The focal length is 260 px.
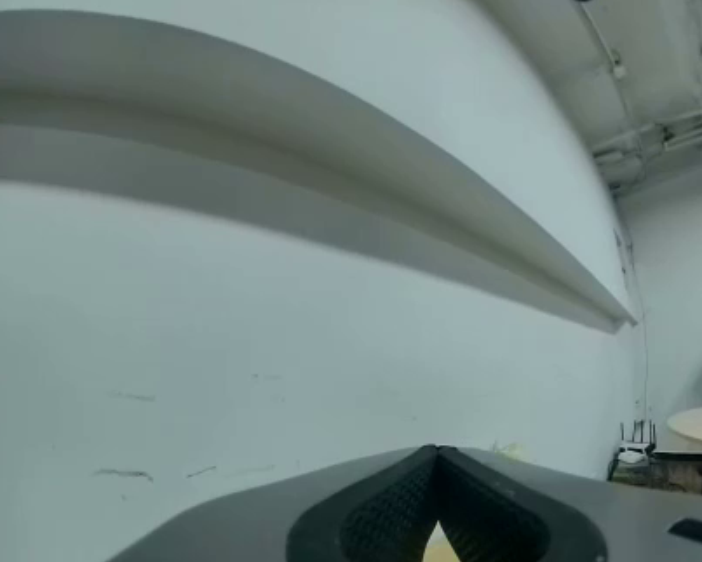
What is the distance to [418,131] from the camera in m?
0.377

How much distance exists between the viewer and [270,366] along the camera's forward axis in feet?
1.194

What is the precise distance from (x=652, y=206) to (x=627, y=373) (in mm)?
2112

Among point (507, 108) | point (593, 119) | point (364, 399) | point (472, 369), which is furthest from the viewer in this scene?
point (593, 119)

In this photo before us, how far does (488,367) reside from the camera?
571 millimetres

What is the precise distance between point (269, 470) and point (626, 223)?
3832mm

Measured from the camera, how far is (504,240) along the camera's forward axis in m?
0.654

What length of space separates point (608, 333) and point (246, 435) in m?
2.184

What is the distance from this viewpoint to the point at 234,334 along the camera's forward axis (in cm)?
35.4

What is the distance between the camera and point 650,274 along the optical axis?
1.642 metres

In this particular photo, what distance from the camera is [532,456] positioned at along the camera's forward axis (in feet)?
1.904

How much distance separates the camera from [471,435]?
1.608ft

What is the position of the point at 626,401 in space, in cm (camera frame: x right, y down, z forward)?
(231.2, 98.5, 129.6)

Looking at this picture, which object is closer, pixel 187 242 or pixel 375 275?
pixel 187 242

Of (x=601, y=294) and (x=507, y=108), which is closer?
(x=507, y=108)

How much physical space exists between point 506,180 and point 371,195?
0.959 feet

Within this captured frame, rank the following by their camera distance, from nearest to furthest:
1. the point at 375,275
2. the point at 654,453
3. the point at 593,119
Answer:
1. the point at 375,275
2. the point at 654,453
3. the point at 593,119

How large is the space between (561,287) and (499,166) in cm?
78.9

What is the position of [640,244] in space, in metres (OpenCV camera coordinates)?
(3.118, -0.577, 1.829)

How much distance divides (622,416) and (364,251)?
2507 millimetres

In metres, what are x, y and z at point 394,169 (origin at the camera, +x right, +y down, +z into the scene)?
(0.071, -0.202, 0.464)

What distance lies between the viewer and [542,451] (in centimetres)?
61.3
